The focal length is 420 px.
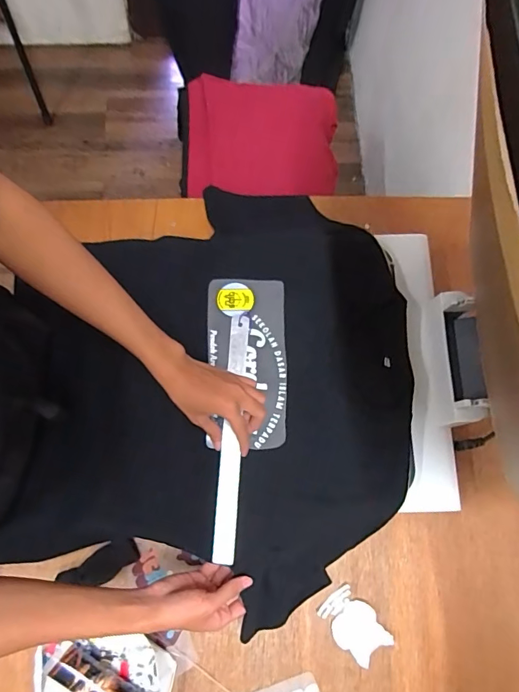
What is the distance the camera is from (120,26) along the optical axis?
180.6 cm

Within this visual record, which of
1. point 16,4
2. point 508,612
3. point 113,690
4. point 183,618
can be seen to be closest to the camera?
point 183,618

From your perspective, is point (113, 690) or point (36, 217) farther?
point (113, 690)

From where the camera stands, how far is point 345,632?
589 mm

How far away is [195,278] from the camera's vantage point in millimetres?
671

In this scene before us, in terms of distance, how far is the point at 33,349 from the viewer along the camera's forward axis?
587mm

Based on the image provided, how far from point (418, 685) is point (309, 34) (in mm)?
2076

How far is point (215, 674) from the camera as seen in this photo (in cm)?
56.3

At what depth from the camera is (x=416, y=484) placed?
60.2 cm

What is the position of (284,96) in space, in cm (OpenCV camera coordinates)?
(4.9, -59.6, 114.5)

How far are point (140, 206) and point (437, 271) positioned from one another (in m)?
0.531

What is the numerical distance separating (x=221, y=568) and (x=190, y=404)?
229 mm

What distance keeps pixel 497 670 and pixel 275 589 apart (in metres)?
0.343

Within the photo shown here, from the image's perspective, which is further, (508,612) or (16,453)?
(508,612)

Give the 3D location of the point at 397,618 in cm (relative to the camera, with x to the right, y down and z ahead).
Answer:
(20.5, 41.2, 61.1)

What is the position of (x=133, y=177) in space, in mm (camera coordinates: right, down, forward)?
(-507, -641, 1715)

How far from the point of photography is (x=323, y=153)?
1166 mm

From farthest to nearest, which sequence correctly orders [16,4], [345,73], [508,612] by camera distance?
[345,73] → [16,4] → [508,612]

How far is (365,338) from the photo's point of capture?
633mm

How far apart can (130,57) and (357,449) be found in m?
1.965

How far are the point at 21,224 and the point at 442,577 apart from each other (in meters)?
0.728

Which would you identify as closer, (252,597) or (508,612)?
(252,597)

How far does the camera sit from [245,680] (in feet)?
1.855
